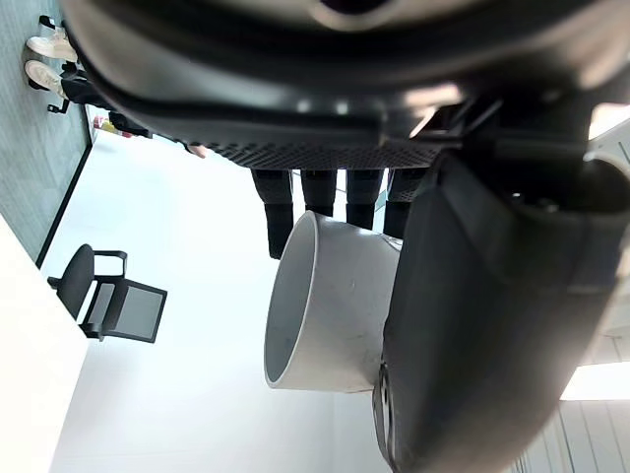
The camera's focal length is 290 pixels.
Depth-wise, which is further back, the cup at (325, 306) or the spot at (171, 65)? cup at (325, 306)
What's the depth to the spot at (324, 190), in m? Number only. 0.139
Relative to the camera, is the spot at (31, 367) farther off than the spot at (366, 356)? yes
Please compute the straight-line distance between the spot at (366, 356) and the cup at (325, 306). Report lengths in m. Number only. 0.023
please estimate depth for the spot at (421, 396)
Report lengths in m. Number only. 0.063
From where this photo was taken, how far away is the spot at (536, 155), in m? Number only. 0.047
Depth to the spot at (303, 354), please. Report lengths in m. Number only. 0.100
